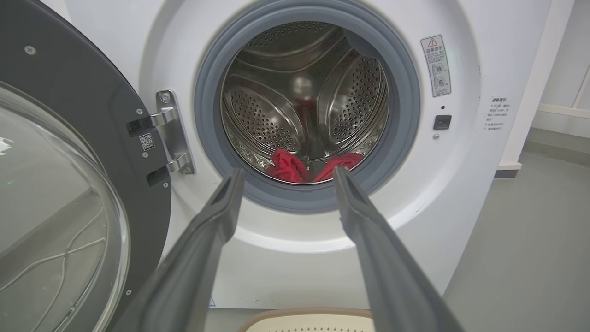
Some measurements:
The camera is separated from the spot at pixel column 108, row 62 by 252 mm.
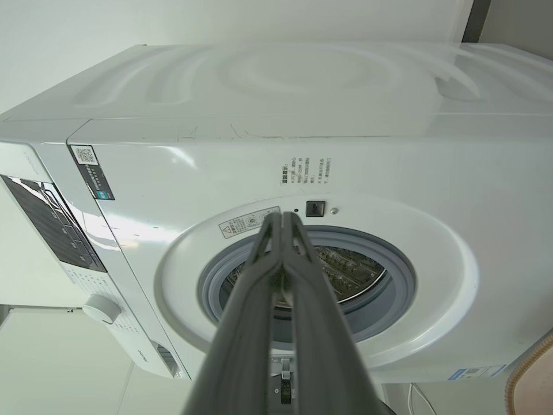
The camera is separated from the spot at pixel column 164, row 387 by 1180 mm.
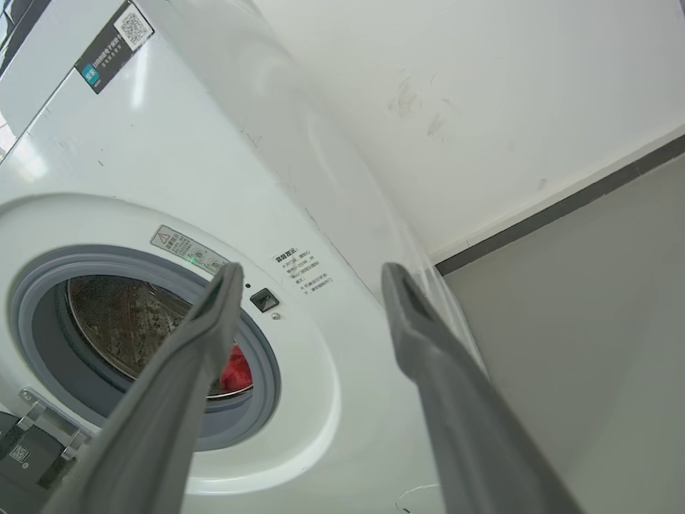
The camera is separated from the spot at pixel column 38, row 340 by 413 mm.
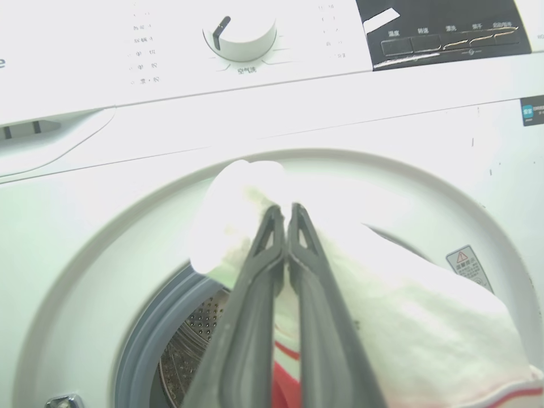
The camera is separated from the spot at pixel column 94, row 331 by 243 mm.
